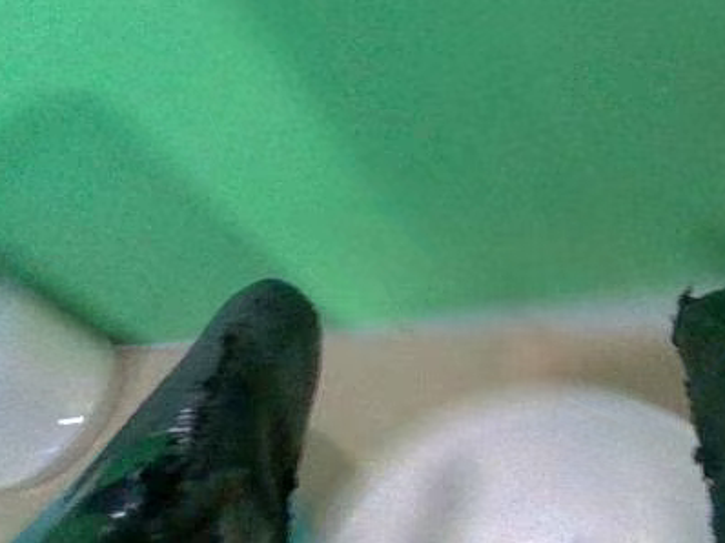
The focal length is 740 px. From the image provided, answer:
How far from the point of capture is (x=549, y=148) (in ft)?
0.82

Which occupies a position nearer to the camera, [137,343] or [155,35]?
[155,35]

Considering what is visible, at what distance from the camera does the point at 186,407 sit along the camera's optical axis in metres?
0.07

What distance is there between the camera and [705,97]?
0.21 meters

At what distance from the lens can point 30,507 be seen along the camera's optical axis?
53.1cm

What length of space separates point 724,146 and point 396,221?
0.458 feet

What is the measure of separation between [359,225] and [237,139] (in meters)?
0.06

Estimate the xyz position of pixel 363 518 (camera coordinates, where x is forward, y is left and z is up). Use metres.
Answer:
(0.273, -0.001, -0.090)

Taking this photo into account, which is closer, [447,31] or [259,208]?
[447,31]

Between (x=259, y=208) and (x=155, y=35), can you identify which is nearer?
(x=155, y=35)

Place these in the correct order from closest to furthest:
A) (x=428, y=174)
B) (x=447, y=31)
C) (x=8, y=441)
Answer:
(x=447, y=31) < (x=428, y=174) < (x=8, y=441)

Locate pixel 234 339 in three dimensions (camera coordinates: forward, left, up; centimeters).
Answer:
(8.3, 1.4, -0.7)

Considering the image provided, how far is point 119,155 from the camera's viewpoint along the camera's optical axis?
35.7cm

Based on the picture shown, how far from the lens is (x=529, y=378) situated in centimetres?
33.8

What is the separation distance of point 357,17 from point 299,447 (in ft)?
0.58

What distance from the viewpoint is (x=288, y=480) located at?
0.287 feet

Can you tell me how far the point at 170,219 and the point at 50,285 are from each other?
18.3cm

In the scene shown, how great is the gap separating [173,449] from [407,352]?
1.098 feet

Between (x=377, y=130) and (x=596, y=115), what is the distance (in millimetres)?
83

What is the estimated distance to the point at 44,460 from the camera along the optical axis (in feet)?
1.66

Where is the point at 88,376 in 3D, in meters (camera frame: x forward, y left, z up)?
(0.510, 0.179, -0.068)

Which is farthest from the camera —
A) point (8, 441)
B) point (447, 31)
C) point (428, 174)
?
point (8, 441)

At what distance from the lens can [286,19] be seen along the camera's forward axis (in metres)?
0.25
